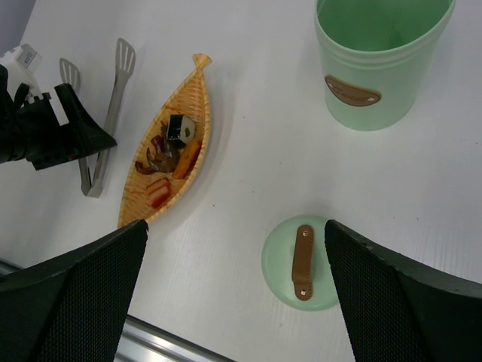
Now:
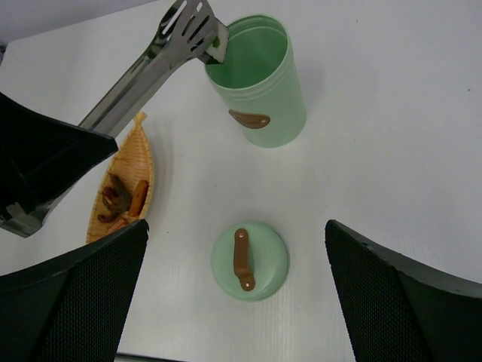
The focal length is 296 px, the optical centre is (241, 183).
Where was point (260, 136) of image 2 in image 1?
[352, 115]
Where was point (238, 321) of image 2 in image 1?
[281, 326]
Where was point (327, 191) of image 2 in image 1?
[423, 201]
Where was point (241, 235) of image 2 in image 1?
[305, 233]
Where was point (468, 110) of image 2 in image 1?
out of view
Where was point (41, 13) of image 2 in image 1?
out of view
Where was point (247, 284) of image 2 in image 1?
[302, 292]
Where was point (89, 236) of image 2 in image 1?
[127, 192]
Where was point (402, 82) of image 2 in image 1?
out of view
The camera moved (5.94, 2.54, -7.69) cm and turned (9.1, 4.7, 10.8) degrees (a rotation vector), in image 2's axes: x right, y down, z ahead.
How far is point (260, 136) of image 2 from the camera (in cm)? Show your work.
Match in image 1: (352, 115)
Lens distortion: small
With the camera's turn undone = (352, 115) rotated by (-9.1, -4.7, -10.8) degrees = (313, 148)
Shift in x = 313 - 260 = 53 px
Pixels from centre = 313 - 241 = 72 px
Depth = (focal length × move right - pixels from centre × move ahead) / shift = (296 × 5.94 - 72 × (-7.69)) / 53 = (1758.24 - (-553.68)) / 53 = 2311.92 / 53 = 43.6 cm
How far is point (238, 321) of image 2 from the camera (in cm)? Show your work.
Match in image 1: (281, 326)
Lens distortion: small
With the camera's turn undone = (281, 326) rotated by (-9.1, -4.7, -10.8) degrees = (292, 378)
Shift in y = 378 - 321 = 57 px
Pixels from centre = 378 - 183 = 195 px
Depth = (focal length × move down - pixels from centre × move ahead) / shift = (296 × 2.54 - 195 × (-7.69)) / 57 = (751.84 - (-1499.55)) / 57 = 2251.39 / 57 = 39.5 cm
